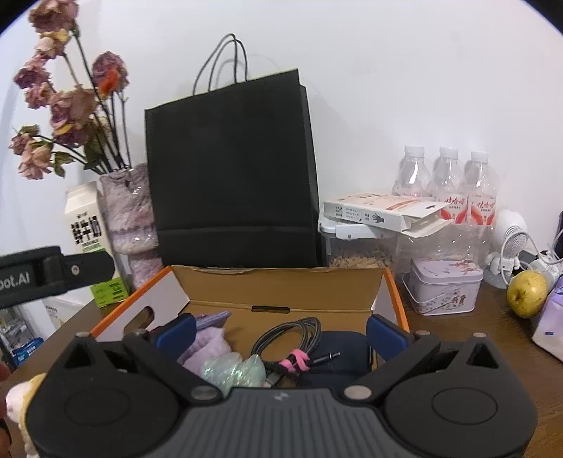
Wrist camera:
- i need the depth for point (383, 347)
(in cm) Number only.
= 10.8
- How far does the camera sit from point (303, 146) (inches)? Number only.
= 11.3
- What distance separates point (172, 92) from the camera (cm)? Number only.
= 39.5
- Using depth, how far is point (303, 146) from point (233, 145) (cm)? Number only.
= 9.3
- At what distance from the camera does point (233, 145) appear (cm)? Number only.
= 31.3
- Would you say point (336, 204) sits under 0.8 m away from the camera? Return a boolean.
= True
